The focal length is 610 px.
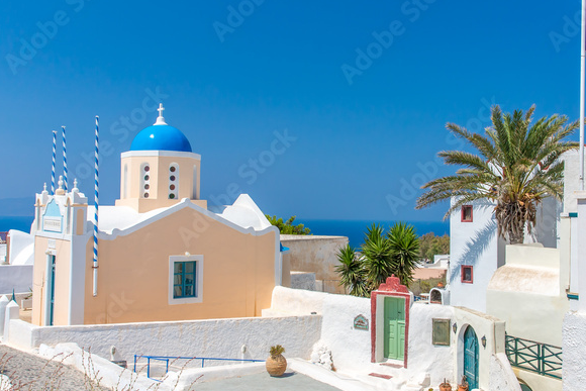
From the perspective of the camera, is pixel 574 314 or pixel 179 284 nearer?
pixel 574 314

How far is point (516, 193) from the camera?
63.6ft

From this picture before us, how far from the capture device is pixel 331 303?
16.8m

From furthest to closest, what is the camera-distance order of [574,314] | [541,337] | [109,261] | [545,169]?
[545,169] > [109,261] > [541,337] > [574,314]

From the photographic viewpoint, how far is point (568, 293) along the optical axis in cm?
1163

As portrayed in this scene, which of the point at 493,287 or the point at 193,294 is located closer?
the point at 493,287

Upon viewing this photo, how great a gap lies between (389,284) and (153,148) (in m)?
8.27

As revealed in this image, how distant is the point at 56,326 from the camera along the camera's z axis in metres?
14.5

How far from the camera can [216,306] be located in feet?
60.5

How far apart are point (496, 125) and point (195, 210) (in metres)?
9.99

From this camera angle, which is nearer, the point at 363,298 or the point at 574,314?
the point at 574,314

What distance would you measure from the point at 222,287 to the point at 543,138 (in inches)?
437

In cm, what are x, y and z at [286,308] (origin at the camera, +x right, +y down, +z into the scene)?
(-18, 346, 1879)

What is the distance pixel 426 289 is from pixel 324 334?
15.0 meters

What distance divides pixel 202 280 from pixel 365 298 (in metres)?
5.01

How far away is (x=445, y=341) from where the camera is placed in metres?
14.6

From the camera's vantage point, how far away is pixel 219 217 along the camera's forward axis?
18.6 m

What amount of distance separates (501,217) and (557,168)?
2.38m

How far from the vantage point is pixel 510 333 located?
1442 cm

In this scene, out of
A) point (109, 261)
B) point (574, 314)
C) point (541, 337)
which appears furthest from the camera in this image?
point (109, 261)

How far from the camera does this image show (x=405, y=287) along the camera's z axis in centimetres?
1570

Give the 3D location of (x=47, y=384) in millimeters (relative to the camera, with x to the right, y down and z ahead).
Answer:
(-3146, 2437, 8138)

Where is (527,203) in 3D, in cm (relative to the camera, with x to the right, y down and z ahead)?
(762, 27, 1938)
